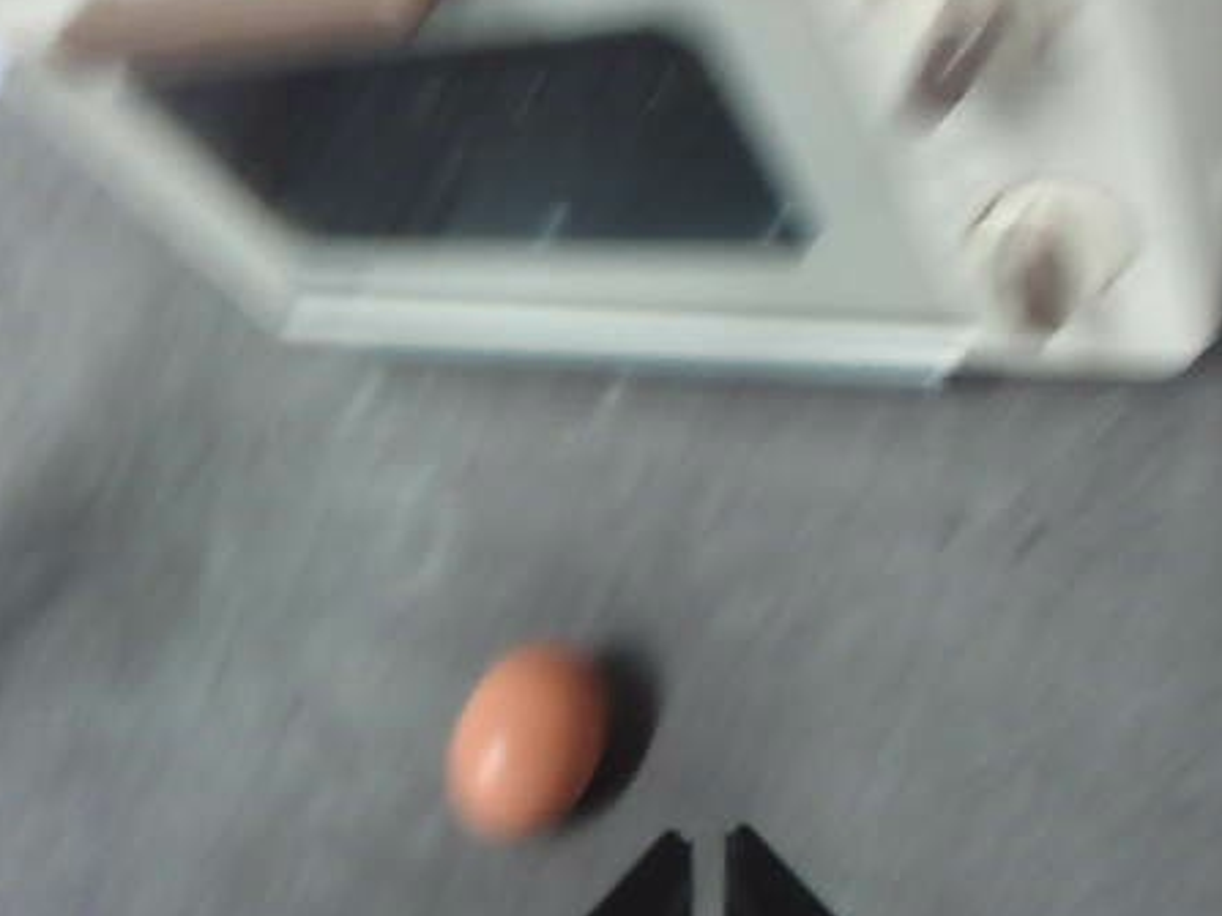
The breadth of the egg is about 4.3 centimeters.
